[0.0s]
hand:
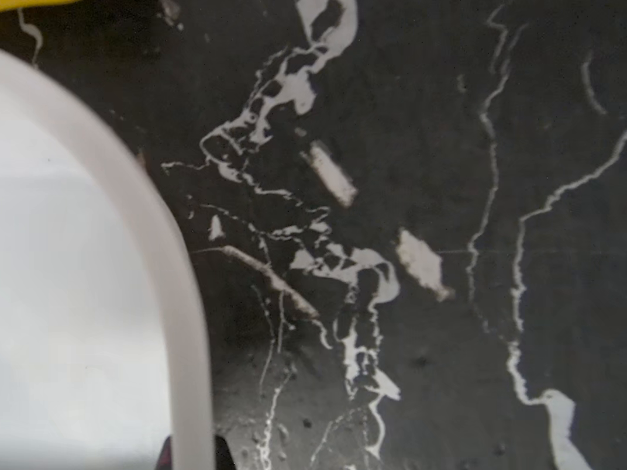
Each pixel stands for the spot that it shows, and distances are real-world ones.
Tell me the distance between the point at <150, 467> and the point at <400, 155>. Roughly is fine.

Around 5 inches.

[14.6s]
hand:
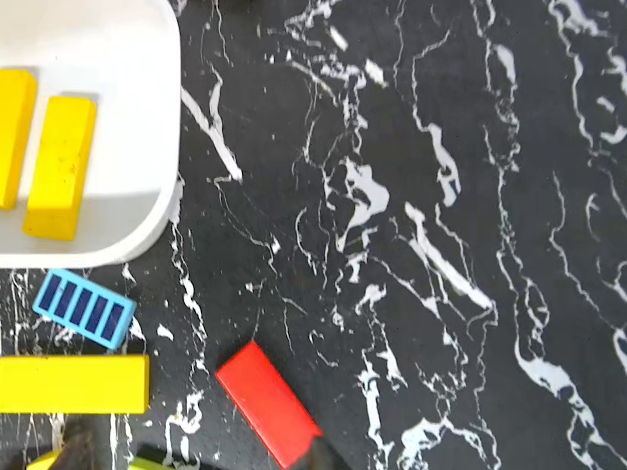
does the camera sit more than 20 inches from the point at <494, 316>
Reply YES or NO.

NO.

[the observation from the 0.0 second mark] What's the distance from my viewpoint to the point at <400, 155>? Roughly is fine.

Around 5 inches.

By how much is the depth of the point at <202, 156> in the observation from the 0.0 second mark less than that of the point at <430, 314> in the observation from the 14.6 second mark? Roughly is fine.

6 inches.

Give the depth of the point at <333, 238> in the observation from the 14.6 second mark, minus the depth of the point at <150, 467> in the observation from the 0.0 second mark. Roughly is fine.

6 inches.

